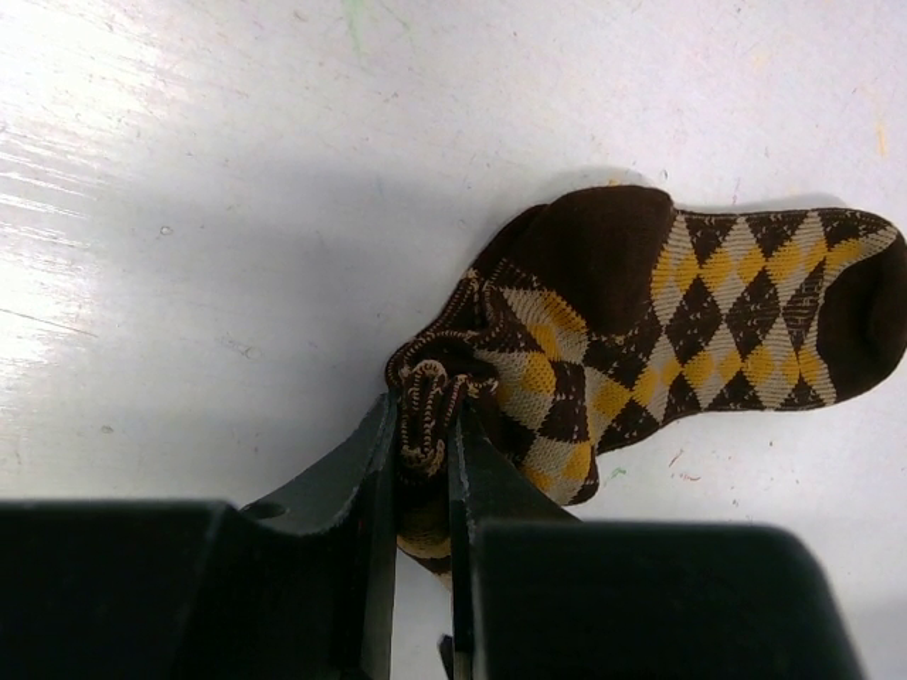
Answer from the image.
- L/R of the patterned sock @ [618, 312] w.r.t. gripper: Right
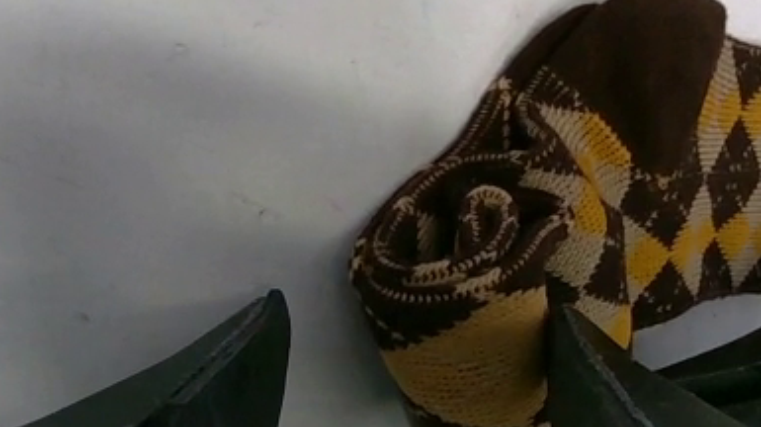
- L/R of the patterned sock @ [653, 167] w.r.t. gripper: Right
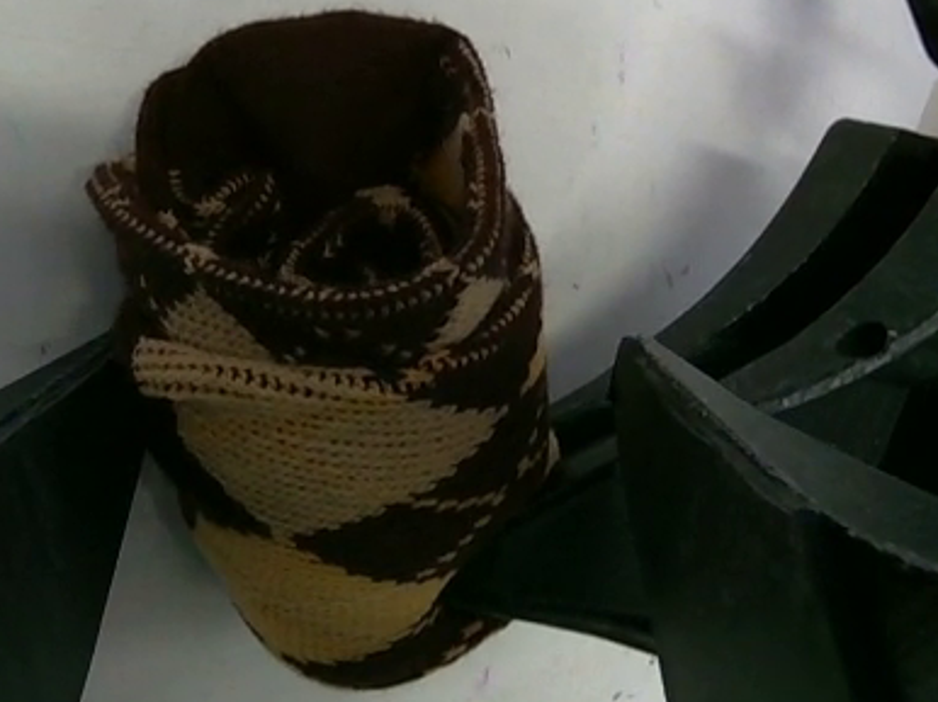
- L/R of the dark brown patterned sock @ [309, 210] w.r.t. gripper: Left
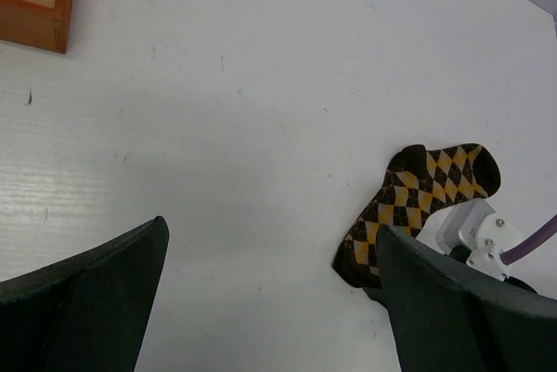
- L/R of the sock @ [426, 181] w.r.t. gripper: Right
